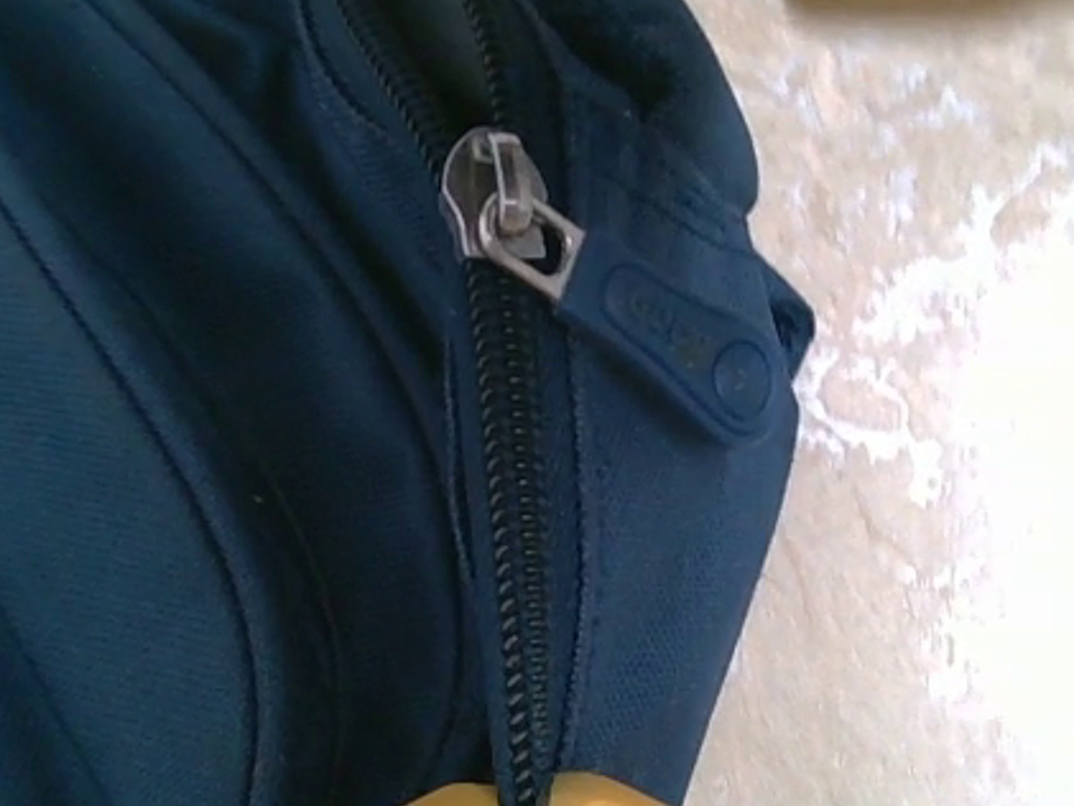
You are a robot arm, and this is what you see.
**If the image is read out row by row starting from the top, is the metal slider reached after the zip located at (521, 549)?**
No.

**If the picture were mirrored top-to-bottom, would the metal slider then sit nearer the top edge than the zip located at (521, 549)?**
No.

